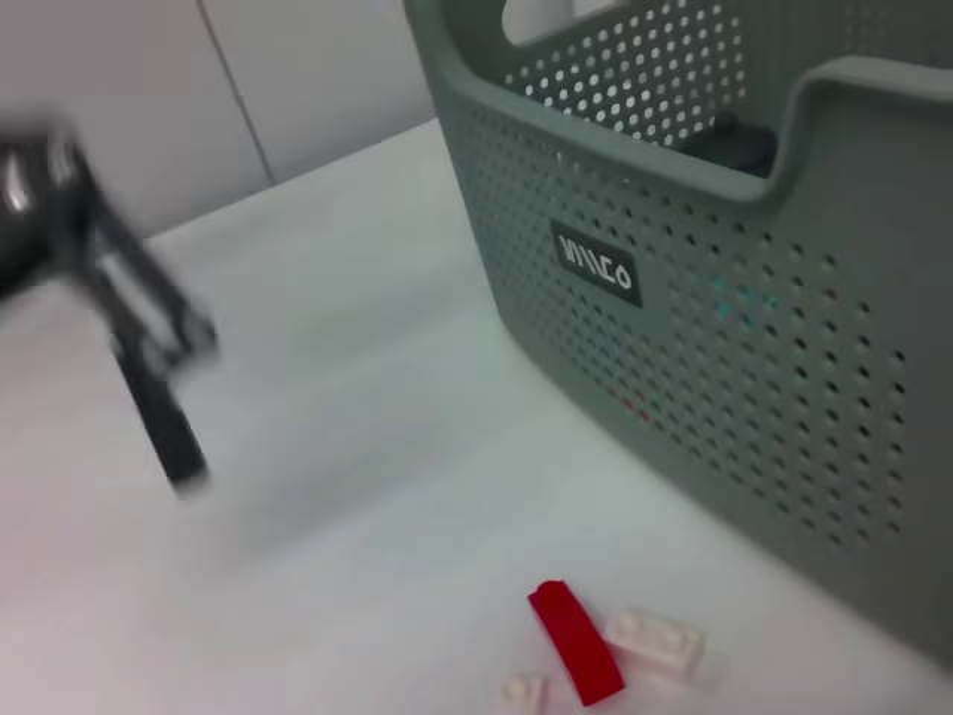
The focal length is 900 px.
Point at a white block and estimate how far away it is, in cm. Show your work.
Pixel: (663, 644)
Endpoints: (610, 624), (699, 658)
Size in the image = √((699 − 610)² + (658 − 624)²) = 95 px
Real size ≈ 3.2 cm
Depth = focal length × real size ÷ size in the image = 900 × 3.2 ÷ 95 = 30.3 cm
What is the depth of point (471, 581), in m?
0.363
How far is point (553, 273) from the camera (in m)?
0.374
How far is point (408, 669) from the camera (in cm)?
33.7
